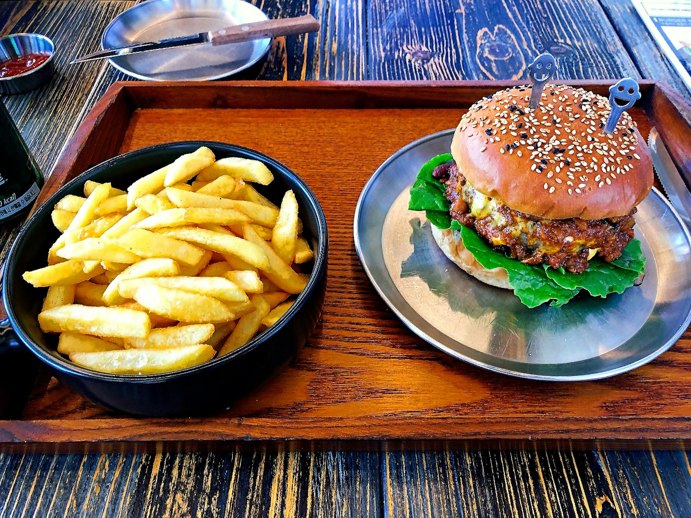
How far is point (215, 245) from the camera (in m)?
0.227
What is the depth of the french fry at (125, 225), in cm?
24.1
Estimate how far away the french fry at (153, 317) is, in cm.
22.4
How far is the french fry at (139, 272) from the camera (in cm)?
21.9
